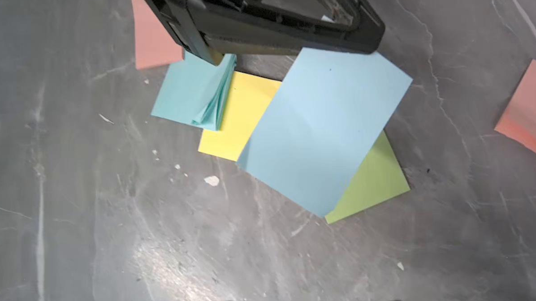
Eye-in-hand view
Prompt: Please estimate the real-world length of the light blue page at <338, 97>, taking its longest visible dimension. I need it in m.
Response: Approx. 0.070 metres

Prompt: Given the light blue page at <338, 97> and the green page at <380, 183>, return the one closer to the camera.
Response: The light blue page

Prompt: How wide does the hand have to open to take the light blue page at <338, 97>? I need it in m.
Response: Approx. 0.049 metres

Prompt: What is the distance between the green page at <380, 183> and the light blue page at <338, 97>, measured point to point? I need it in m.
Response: Approx. 0.141 metres

